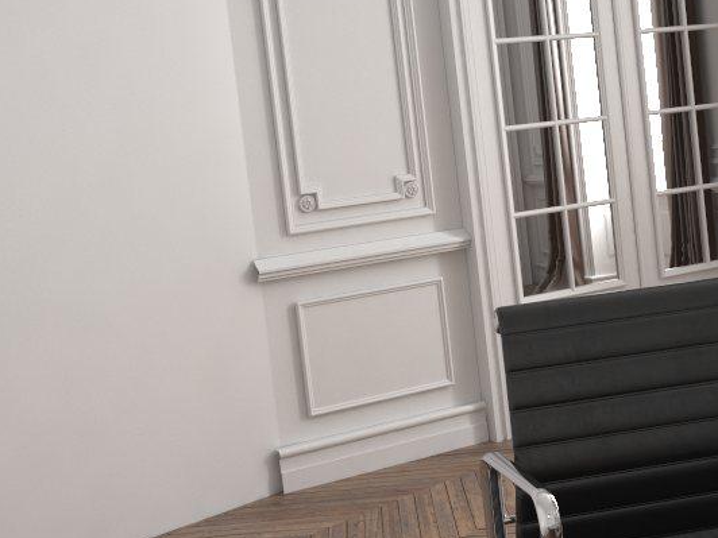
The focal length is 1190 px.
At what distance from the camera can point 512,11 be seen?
449cm

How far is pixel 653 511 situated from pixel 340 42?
289cm

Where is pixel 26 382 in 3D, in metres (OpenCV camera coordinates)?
(-0.98, 0.33, 3.62)

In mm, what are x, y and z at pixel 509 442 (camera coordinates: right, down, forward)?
(566, 651, 4484)

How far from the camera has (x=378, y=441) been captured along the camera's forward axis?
14.3ft

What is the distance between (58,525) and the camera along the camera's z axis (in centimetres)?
369

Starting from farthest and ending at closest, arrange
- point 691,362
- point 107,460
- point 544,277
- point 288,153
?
point 544,277, point 288,153, point 107,460, point 691,362

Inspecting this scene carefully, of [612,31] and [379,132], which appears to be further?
[612,31]

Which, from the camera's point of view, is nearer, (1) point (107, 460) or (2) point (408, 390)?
(1) point (107, 460)

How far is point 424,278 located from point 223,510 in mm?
1101

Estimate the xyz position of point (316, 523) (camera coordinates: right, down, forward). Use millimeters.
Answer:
(-131, 802, 3822)

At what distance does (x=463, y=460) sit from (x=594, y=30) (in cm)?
176

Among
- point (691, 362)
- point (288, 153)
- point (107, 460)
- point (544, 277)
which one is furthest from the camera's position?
point (544, 277)

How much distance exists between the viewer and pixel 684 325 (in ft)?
5.45

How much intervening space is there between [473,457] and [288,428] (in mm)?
683

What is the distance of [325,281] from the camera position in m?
4.27

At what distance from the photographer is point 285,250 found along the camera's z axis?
420 centimetres

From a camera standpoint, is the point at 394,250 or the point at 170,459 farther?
the point at 394,250

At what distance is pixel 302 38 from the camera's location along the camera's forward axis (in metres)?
4.19

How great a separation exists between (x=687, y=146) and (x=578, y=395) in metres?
3.49

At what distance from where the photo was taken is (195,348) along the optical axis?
3994 mm

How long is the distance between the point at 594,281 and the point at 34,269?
2.19 metres

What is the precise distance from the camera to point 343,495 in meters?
4.09
